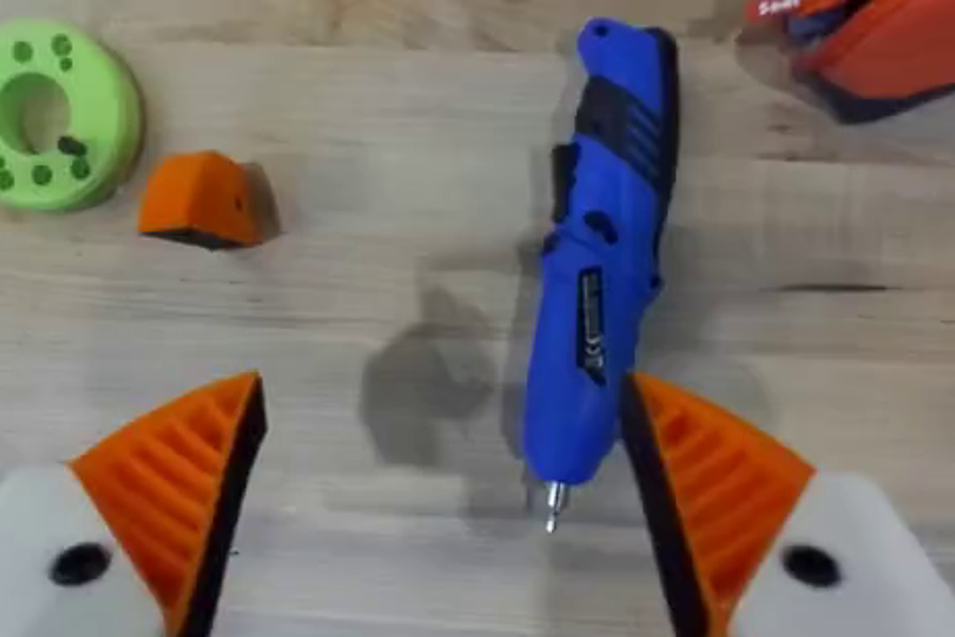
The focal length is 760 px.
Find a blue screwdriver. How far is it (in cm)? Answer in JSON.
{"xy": [614, 166], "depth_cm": 32.2}
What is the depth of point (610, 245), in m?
0.32
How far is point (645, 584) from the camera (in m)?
0.38
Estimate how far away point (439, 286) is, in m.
0.37
